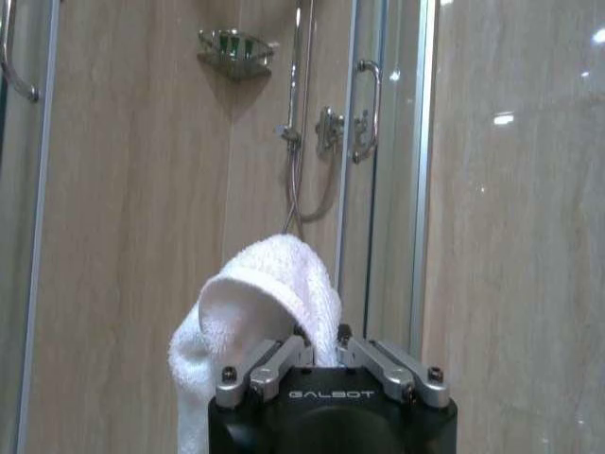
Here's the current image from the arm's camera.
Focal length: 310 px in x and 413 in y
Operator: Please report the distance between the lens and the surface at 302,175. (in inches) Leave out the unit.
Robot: 44.2
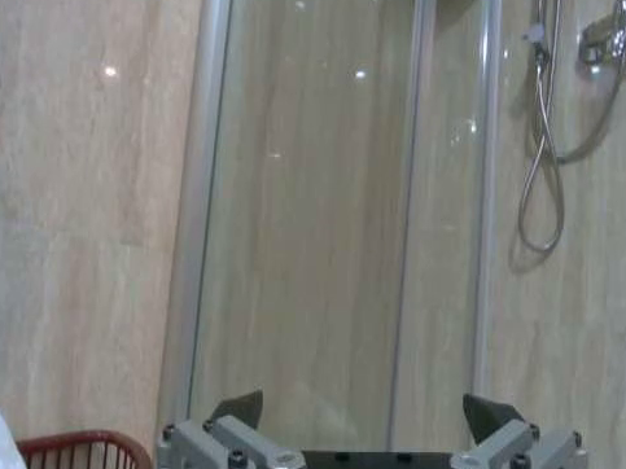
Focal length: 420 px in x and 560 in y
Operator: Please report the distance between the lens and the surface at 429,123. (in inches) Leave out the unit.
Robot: 19.4
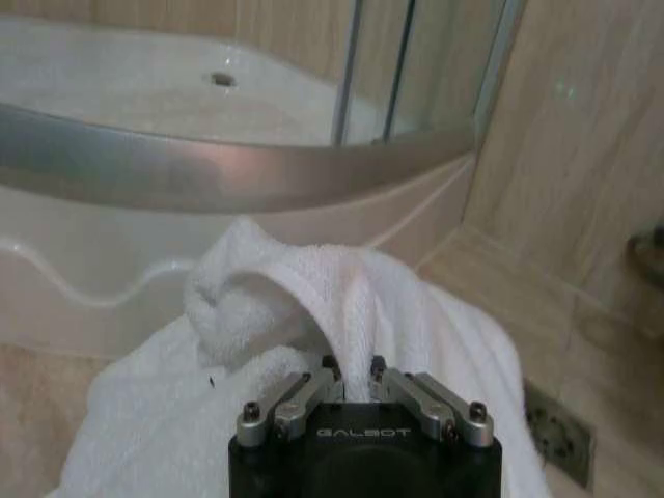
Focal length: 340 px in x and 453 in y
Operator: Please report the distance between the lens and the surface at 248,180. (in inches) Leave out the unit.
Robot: 12.9
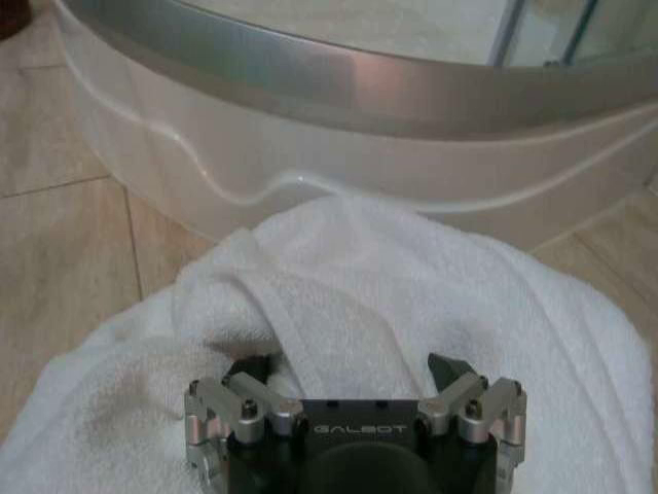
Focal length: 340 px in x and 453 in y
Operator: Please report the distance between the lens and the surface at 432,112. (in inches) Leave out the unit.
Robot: 11.2
